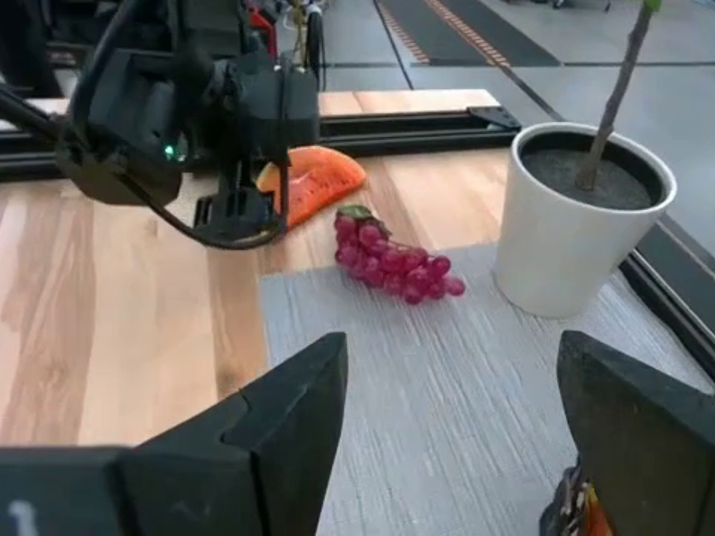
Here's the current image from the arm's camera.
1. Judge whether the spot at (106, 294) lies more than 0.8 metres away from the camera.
no
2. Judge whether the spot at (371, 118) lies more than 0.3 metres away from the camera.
yes
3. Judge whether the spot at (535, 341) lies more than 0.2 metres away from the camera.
yes
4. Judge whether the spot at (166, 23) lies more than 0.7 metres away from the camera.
no
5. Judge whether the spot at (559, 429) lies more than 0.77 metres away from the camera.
no
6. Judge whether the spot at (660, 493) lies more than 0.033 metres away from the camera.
yes
